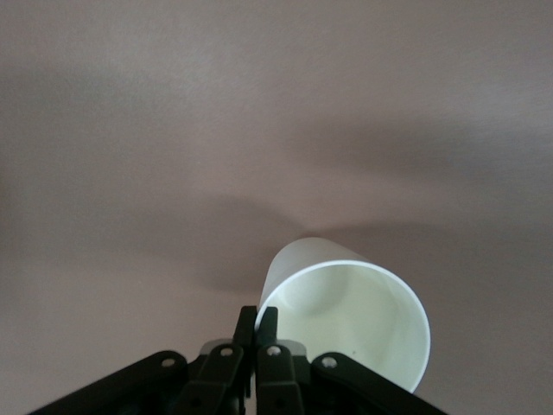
The surface at [112, 47] and the cup at pixel [354, 315]: distance? No need to be exact.
9 inches
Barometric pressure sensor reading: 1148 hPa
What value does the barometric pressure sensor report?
The barometric pressure sensor reports 1148 hPa.
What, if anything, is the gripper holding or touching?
The rim of a white cup.
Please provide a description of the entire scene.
A black gripper reaches in from the bottom of the view and meets the rim of a white cup, whose open end faces the camera. The cup appears empty, and behind it is a plain, greyish-brown surface marked by soft shadows.
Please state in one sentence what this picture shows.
The picture shows a black robotic gripper at the edge of an open white cup against a plain, greyish-brown surface.
